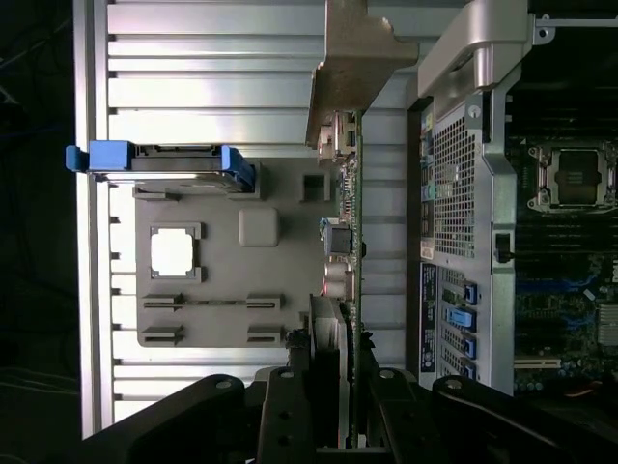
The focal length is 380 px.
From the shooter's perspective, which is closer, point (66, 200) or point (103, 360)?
point (103, 360)

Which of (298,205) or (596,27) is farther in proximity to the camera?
(298,205)

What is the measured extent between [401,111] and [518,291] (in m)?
0.231

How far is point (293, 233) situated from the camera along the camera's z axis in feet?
1.358

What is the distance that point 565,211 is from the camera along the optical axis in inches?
15.74

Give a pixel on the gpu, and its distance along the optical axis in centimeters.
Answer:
(352, 280), 14.1 centimeters

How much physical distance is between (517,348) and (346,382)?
0.363 meters

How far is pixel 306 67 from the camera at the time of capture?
0.413 m

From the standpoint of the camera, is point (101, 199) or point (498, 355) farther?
point (101, 199)

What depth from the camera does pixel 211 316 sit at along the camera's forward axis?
0.414 metres

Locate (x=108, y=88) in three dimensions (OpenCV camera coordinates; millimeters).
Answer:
(-220, -164, 416)

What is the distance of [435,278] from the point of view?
0.406m

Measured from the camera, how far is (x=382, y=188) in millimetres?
417

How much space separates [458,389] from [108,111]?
1.466 feet

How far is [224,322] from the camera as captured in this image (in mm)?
415

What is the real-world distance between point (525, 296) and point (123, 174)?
403 mm

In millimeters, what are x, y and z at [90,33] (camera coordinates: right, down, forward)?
(-243, -227, 420)

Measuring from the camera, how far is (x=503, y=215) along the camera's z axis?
0.829ft
